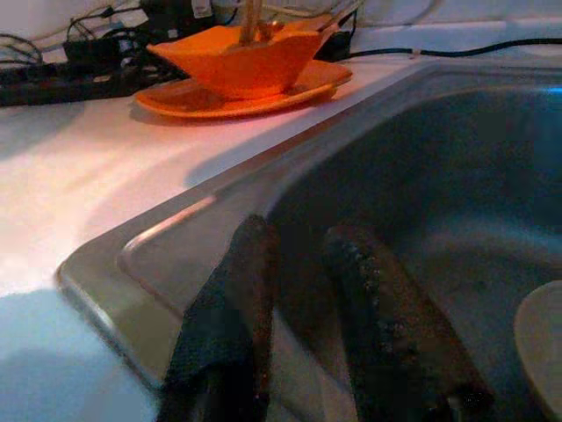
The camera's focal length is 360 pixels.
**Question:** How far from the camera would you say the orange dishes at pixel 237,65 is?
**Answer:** The camera is 0.321 meters from the orange dishes at pixel 237,65.

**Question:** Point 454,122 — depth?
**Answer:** Maybe 0.344 meters.

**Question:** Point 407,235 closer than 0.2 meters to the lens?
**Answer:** no

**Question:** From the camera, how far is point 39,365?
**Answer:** Looks like 0.119 meters.

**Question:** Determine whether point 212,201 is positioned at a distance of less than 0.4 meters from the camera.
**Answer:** yes

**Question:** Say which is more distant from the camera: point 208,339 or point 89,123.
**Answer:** It would be point 89,123.

